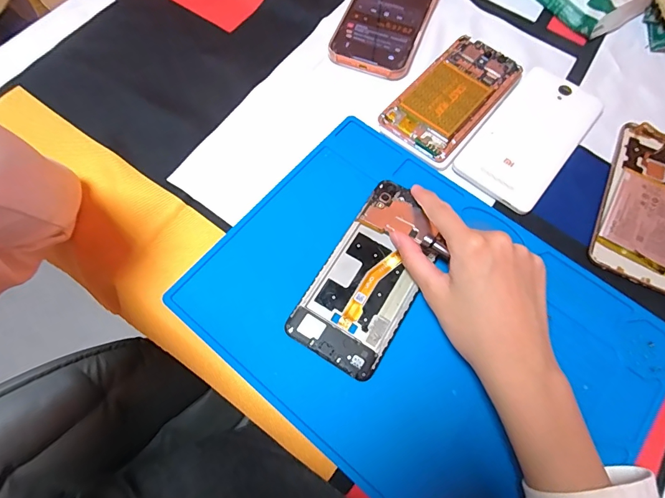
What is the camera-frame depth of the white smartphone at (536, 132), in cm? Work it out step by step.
Opposite edges: (568, 82), (487, 194)
Real size parallel to the image plane ≈ 12.5 cm
Size in pixels = √((568 - 487)² + (194 - 82)²) = 138 px
Focal length ≈ 390 px
Depth = focal length · real size / size in pixels = 390 · 12.5 / 138 = 35.3 cm
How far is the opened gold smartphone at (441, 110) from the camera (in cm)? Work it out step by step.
Opposite edges: (492, 47), (408, 145)
Real size parallel to the image plane ≈ 11.9 cm
Size in pixels = √((492 - 408)² + (145 - 47)²) = 129 px
Depth = focal length · real size / size in pixels = 390 · 11.9 / 129 = 36.0 cm
